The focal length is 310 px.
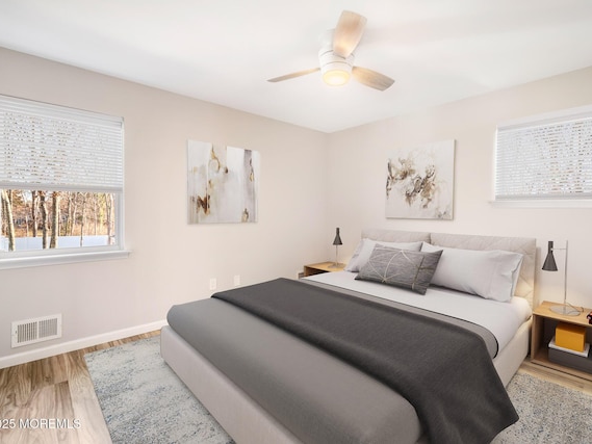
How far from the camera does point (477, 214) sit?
3.14m

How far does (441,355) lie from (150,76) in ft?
10.3

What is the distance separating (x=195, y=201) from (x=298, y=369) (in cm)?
245

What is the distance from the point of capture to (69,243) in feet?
9.43

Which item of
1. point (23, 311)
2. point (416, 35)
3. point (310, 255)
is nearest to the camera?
point (416, 35)

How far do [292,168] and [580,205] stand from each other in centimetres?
307

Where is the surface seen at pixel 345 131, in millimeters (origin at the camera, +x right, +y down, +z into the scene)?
(720, -1297, 4448)

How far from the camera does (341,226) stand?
14.8 ft

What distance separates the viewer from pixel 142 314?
3.16m

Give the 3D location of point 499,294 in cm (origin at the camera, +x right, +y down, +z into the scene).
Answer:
(166, 59, 247)

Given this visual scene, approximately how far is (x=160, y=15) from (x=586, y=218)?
3518 millimetres

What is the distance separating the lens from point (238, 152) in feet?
12.3

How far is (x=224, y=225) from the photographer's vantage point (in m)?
3.71

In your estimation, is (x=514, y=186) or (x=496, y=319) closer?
(x=496, y=319)

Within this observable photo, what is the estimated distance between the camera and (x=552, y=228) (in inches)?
105

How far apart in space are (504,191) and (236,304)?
2700 mm

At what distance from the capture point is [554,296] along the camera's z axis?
2.67 m

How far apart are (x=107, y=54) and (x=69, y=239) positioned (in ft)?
5.26

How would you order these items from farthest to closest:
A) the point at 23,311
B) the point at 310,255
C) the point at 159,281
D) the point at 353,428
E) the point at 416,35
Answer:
the point at 310,255, the point at 159,281, the point at 23,311, the point at 416,35, the point at 353,428

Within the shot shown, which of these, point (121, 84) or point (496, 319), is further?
point (121, 84)

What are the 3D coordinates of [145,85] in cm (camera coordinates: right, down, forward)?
(-146, -132, 310)

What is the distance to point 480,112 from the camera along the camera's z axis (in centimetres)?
308

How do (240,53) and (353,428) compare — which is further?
(240,53)
